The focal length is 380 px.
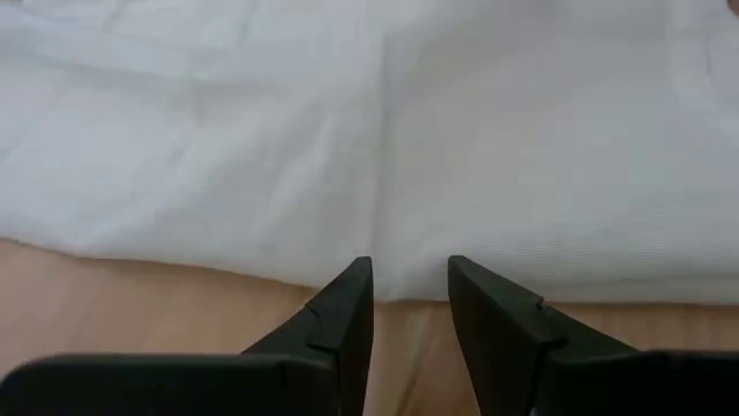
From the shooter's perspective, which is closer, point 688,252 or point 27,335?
point 688,252

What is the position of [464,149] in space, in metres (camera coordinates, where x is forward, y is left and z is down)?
(0.140, -0.034, -0.024)

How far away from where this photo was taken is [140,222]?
143 mm

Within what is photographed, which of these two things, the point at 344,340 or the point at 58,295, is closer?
the point at 344,340

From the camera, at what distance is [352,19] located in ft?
0.624

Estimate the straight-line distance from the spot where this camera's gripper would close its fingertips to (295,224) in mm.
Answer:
48

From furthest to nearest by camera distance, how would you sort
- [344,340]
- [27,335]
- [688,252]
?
1. [27,335]
2. [688,252]
3. [344,340]

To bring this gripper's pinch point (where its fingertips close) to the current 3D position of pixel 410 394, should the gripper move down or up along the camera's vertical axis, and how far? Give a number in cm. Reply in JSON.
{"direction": "down", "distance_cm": 3.4}

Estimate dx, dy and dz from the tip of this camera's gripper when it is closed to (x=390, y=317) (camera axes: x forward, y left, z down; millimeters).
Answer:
(10, 4, 14)

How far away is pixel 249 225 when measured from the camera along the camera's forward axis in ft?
0.451

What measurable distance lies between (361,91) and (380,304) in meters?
0.091

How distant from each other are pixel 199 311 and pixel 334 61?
0.122m

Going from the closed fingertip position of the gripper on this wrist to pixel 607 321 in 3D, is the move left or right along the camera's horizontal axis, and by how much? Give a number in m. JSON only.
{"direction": "right", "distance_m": 0.060}

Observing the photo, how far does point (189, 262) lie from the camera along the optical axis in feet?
0.443

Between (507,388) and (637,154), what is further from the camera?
(637,154)

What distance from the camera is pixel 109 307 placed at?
137 mm

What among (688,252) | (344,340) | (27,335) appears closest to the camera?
(344,340)

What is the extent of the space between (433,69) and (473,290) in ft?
0.355

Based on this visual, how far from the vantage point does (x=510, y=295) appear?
77 mm

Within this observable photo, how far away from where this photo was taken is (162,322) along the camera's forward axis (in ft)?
0.428

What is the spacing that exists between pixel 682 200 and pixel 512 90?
6.9 centimetres

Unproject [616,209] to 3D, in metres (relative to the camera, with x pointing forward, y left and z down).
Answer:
(0.119, -0.078, -0.001)

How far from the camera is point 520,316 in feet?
0.221

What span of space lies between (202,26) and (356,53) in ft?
0.328

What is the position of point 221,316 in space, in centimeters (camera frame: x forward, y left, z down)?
(12.8, 5.2, 3.5)

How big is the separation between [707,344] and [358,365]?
0.099 meters

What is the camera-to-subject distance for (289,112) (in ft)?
0.531
